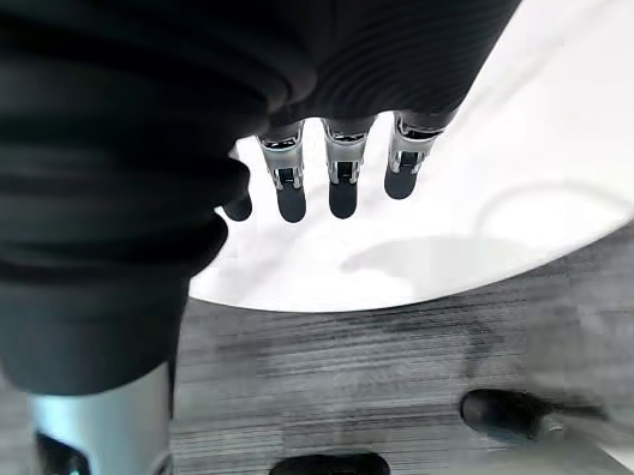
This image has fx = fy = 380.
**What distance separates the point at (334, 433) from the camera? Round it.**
roughly 68cm

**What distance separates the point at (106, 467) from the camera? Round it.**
roughly 7cm

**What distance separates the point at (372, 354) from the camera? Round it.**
roughly 67cm

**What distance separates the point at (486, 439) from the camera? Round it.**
roughly 63cm

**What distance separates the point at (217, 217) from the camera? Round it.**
roughly 7cm

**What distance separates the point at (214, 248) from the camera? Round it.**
roughly 6cm

